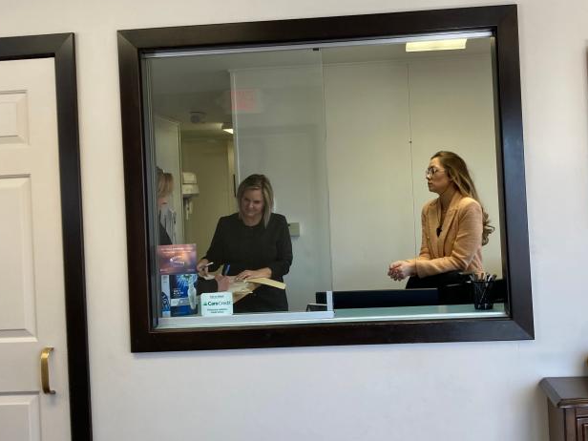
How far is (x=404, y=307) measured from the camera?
2.49m

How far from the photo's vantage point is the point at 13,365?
2.54m

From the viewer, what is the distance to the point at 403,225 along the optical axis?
16.7ft

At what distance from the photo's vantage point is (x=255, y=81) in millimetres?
2556

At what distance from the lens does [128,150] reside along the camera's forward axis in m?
2.46

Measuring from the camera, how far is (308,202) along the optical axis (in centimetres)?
259

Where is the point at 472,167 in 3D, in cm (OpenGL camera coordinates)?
(143, 43, -508)

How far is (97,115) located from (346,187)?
2.90 metres

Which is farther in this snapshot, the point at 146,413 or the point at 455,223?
the point at 455,223

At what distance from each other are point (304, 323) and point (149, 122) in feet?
3.21

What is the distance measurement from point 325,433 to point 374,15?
1.55 m

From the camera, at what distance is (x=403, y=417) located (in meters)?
2.37

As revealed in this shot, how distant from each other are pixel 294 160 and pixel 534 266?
1.00 m

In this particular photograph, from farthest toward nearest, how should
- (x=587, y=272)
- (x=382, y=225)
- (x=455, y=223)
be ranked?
(x=382, y=225) > (x=455, y=223) > (x=587, y=272)

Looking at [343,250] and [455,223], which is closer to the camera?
[455,223]

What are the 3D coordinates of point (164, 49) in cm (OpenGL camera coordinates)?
(-49, 65, -247)

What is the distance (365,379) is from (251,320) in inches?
19.2

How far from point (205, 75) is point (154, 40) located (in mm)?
245

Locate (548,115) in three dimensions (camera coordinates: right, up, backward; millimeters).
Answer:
(920, 381, -2260)

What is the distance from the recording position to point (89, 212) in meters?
2.50

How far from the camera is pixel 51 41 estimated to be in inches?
97.6

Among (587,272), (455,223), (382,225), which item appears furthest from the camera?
(382,225)

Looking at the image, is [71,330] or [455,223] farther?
[455,223]
